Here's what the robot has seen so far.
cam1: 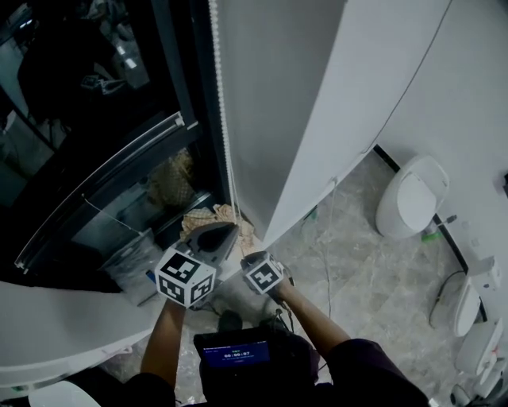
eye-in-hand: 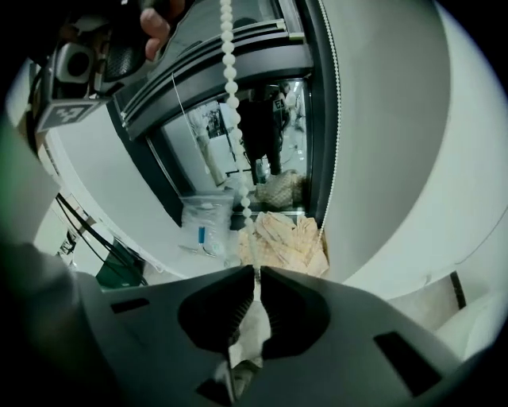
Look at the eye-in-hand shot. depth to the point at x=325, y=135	22.5cm
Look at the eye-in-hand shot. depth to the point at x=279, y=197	63.6cm
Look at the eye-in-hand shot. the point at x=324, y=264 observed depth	33.0cm
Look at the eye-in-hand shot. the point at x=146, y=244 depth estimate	40.1cm
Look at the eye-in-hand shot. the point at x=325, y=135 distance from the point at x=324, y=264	37.2cm
